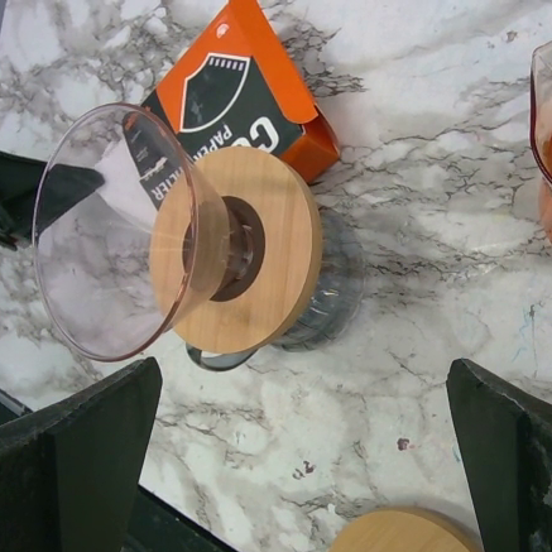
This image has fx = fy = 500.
- Checking: how far is the orange filter box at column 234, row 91 from my camera right now?
(A) 35.6 centimetres
(B) 24.0 centimetres
- A
- For the orange filter box, what's the left/right correction for the gripper?
(A) right: 5.5 centimetres
(B) left: 5.5 centimetres
- B
